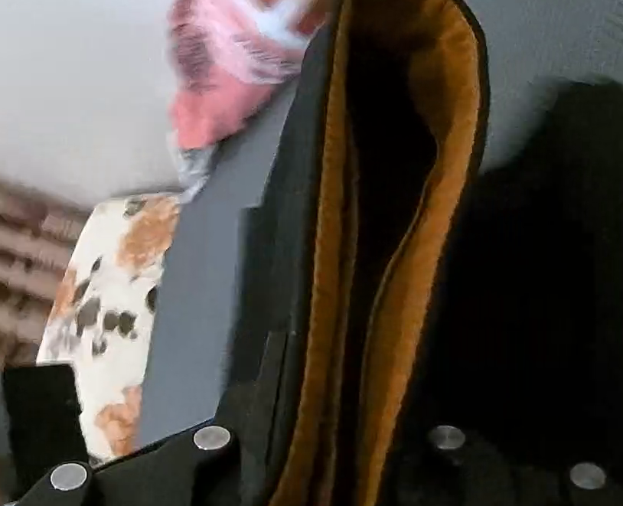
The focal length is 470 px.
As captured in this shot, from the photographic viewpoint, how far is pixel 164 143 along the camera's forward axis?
2.908 feet

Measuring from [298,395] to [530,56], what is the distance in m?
0.191

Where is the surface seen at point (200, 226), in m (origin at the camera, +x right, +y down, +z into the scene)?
(-0.166, -0.038, 0.695)

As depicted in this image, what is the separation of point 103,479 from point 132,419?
805 mm

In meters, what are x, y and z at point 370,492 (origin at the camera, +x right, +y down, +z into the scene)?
(0.010, 0.042, 0.074)

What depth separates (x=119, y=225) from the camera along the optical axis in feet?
3.127

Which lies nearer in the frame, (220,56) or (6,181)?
(220,56)

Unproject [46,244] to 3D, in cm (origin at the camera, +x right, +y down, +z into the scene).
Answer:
(-68.7, -1.3, 108.2)

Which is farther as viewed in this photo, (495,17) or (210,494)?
(495,17)

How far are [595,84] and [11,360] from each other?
1.324m

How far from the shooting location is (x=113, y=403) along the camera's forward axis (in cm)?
79.0

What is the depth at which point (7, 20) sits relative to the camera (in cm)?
57.3

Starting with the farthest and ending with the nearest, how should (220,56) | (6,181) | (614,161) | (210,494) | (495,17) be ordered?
(6,181), (220,56), (495,17), (614,161), (210,494)

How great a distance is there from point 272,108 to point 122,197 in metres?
0.688

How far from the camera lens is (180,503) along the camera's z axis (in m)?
0.064

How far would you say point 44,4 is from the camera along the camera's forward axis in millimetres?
555

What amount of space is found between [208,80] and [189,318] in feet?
0.993

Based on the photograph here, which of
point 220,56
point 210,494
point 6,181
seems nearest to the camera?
point 210,494

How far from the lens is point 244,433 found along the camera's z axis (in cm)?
8.1

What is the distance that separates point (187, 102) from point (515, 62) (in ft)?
1.675

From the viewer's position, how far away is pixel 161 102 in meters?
0.769

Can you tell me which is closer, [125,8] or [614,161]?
[614,161]

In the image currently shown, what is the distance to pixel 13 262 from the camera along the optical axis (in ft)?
3.342
